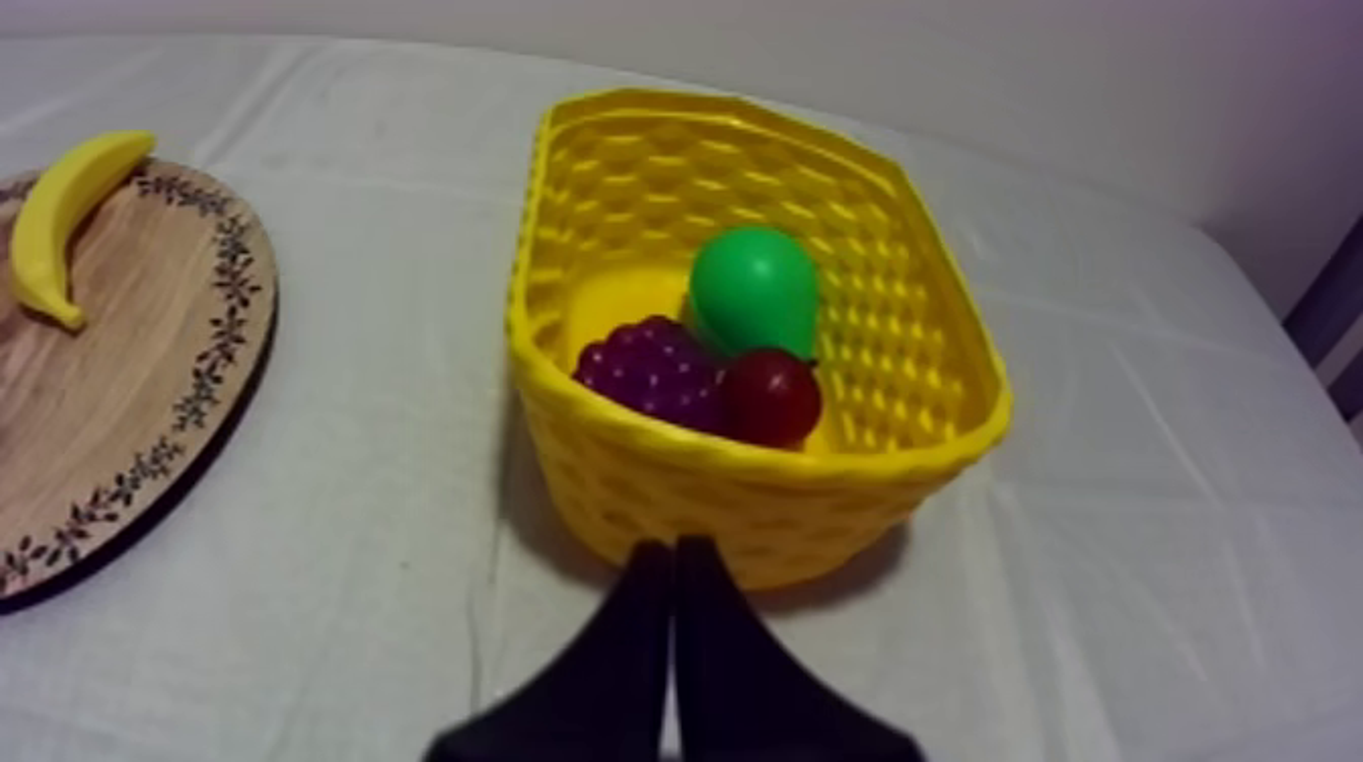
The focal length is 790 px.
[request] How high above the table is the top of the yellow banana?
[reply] Around 0.040 m.
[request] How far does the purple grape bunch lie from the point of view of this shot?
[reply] Around 0.323 m.
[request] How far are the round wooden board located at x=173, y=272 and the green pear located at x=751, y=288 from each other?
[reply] Around 0.299 m.
